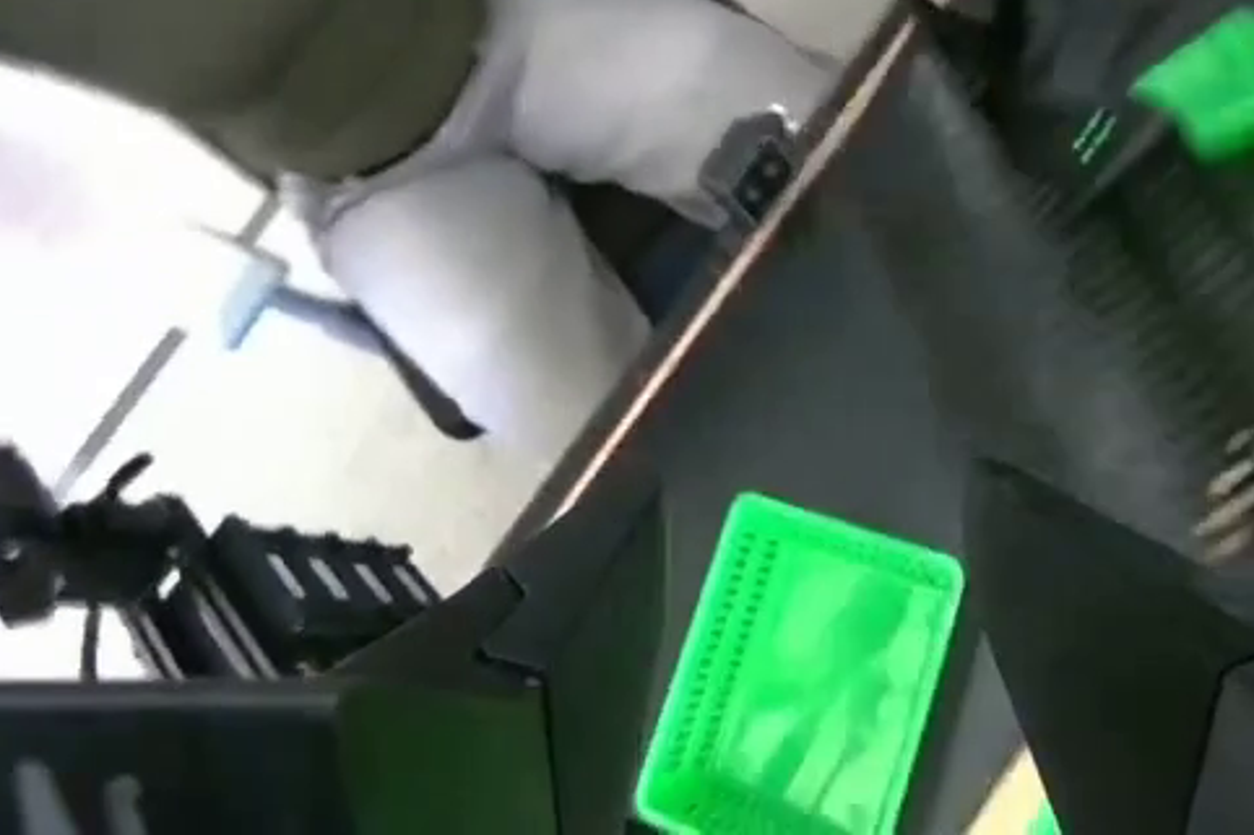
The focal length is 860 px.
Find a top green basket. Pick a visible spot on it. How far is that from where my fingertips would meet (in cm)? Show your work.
Where the fingertips would meet: at (840, 513), depth ≈ 10.9 cm
Top green basket: at (794, 719), depth ≈ 42.8 cm
Forward = object depth - fingertip depth = 42.8 - 10.9 = 31.9 cm
Right of the fingertips ≈ 0.8 cm
Down from the fingertips ≈ 15.8 cm
Straight-line distance = sqrt(forward^2 + right^2 + down^2) = sqrt(31.9^2 + 0.8^2 + 15.8^2) = 35.6 cm
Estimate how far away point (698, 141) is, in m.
0.826
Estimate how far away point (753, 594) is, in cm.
44.7
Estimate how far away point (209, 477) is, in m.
1.695
